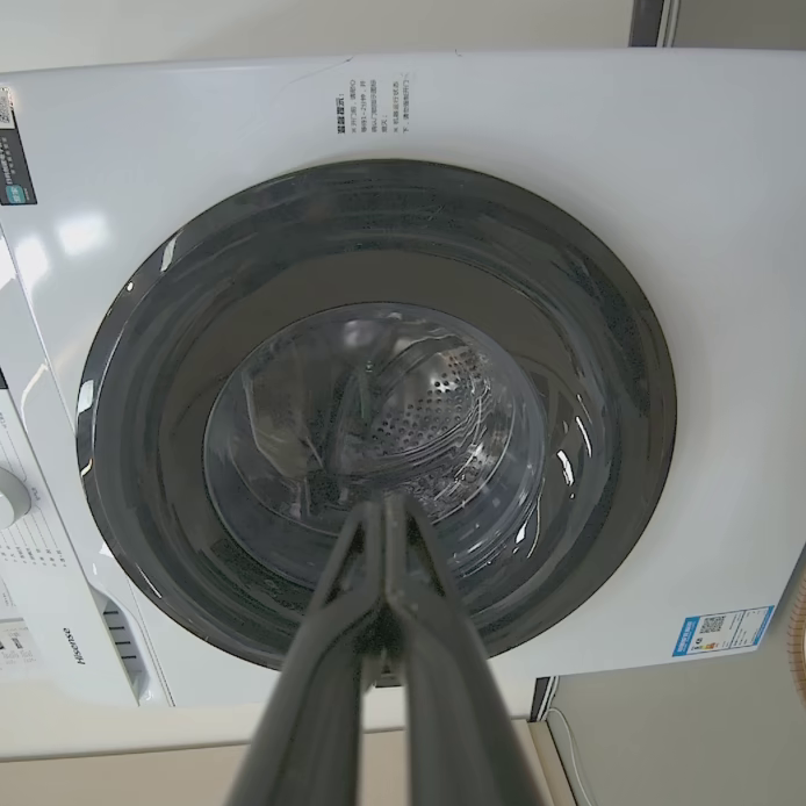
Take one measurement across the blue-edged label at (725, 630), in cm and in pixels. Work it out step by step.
True size ≈ 10.1 cm
Edge pixels: (678, 637), (767, 625)
Apparent size = sqrt((767 - 678)^2 + (637 - 625)^2) = 90 px
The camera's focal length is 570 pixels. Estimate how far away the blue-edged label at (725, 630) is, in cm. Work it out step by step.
Depth = focal length * true size / apparent size = 570 * 10.1 / 90 = 64.0 cm
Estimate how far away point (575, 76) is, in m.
0.345
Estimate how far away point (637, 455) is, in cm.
45.9
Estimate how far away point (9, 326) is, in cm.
41.7
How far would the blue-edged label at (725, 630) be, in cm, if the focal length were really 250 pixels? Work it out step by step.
Depth = focal length * true size / apparent size = 250 * 10.1 / 90 = 28.1 cm
